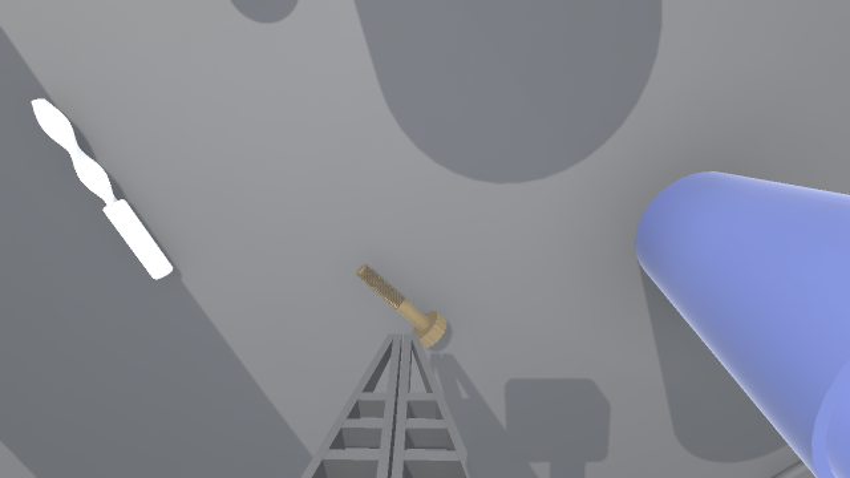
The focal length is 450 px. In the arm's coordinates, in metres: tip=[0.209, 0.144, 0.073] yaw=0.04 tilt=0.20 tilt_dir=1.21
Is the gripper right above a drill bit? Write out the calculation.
Drill bit: at (102, 189)
Spot straight below the gripper: (401, 274)
Error right in the picture ≈ -0.101 m
Error up in the picture ≈ 0.040 m
Picture right, in the arm's axes = (cos(yaw), sin(yaw)) = (cos(0.04), sin(0.04)) = (0.999, 0.040)
Picture up, in the arm's axes = (-sin(yaw), cos(yaw)) = (-0.040, 0.999)
Move = error right · picture right + error up · picture up = -0.101 · (0.999, 0.040) + 0.040 · (-0.040, 0.999) = (-0.102, 0.036) m
New position = tip + move = (0.209, 0.144) + (-0.102, 0.036) = (0.107, 0.180) m
Distance to move = √((-0.102)² + 0.036²) = 0.108 m
Lined up (within 0.02 m)? 0.108 ≥ 0.02, so no
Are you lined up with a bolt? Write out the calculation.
Bolt: at (424, 324)
Spot straight below the gripper: (401, 274)
Error right in the picture ≈ 0.008 m
Error up in the picture ≈ -0.017 m
Picture right, in the arm's axes = (cos(yaw), sin(yaw)) = (cos(0.04), sin(0.04)) = (0.999, 0.040)
Picture up, in the arm's axes = (-sin(yaw), cos(yaw)) = (-0.040, 0.999)
Move = error right · picture right + error up · picture up = 0.008 · (0.999, 0.040) + (-0.017) · (-0.040, 0.999) = (0.009, -0.017) m
New position = tip + move = (0.209, 0.144) + (0.009, -0.017) = (0.218, 0.127) m
Distance to move = √(0.009² + (-0.017)²) = 0.019 m
Lined up (within 0.02 m)? 0.019 < 0.02, so yes
